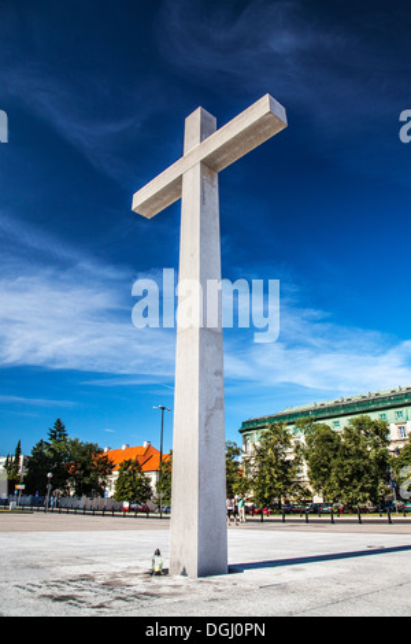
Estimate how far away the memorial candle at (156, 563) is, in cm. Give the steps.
Edges: (158, 548), (156, 575)
Actual size ≈ 41.6 cm
Size in the image = √((158 - 156)² + (575 - 548)²) = 27 px
Focal length ≈ 430 px
Depth = focal length × actual size / size in the image = 430 × 41.6 / 27 = 662.5 cm
